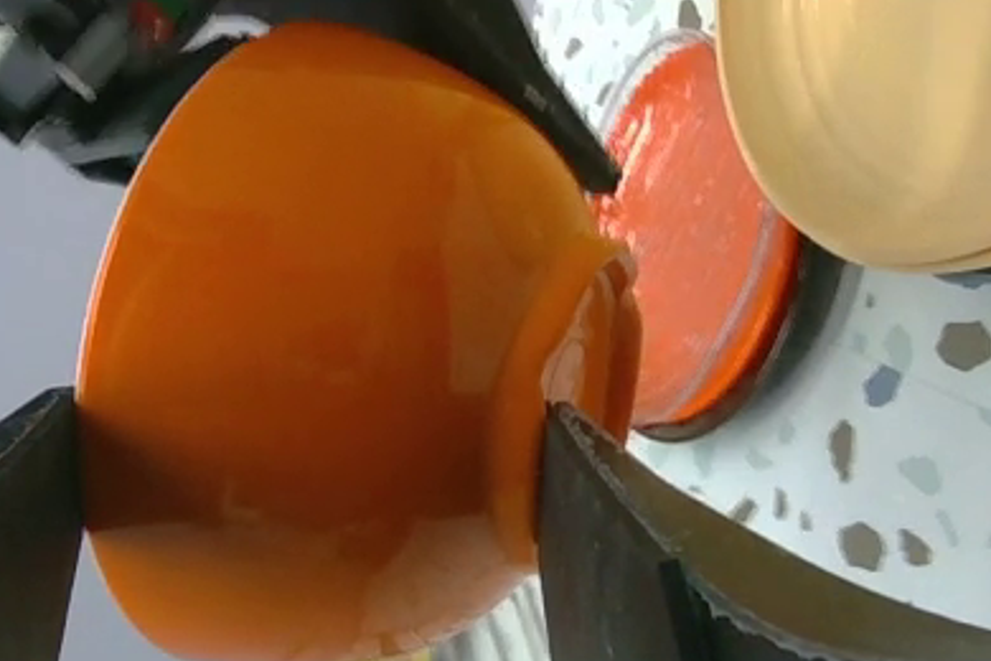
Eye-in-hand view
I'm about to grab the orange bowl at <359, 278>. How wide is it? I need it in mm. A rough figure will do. 68 millimetres
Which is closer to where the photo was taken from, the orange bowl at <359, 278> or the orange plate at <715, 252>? the orange bowl
